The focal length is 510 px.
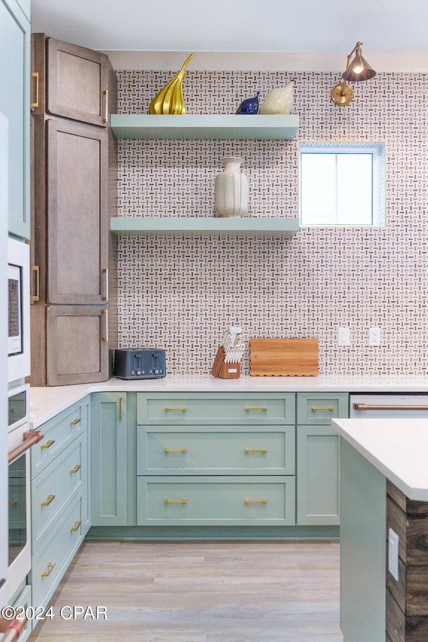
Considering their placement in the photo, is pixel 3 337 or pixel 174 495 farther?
pixel 174 495

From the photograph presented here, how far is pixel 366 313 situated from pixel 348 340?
0.70ft

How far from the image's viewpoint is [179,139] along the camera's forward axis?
3.22m

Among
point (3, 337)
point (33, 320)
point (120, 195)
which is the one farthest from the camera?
point (120, 195)

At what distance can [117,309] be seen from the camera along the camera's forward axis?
10.6 feet

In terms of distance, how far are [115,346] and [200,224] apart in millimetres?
926

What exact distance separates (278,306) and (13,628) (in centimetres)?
255

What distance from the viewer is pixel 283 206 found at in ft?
10.7

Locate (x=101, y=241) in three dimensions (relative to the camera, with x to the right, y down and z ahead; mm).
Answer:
(-641, -454, 2873)

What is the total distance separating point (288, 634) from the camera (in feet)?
6.45

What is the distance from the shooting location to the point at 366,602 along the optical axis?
146 cm

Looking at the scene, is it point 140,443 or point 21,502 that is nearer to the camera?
point 21,502

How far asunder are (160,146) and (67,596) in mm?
2555

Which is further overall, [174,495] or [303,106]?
[303,106]

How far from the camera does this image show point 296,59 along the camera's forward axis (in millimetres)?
3209

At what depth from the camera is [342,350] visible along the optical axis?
3271 mm

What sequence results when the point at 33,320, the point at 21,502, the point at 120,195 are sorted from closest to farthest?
the point at 21,502 → the point at 33,320 → the point at 120,195

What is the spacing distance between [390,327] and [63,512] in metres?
2.24

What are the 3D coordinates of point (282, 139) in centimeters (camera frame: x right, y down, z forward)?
(44, -116, 322)

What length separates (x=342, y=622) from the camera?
5.67 feet

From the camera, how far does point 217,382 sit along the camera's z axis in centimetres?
287

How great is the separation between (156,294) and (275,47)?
1647 mm

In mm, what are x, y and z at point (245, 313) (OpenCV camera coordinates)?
(201, -45, 3266)
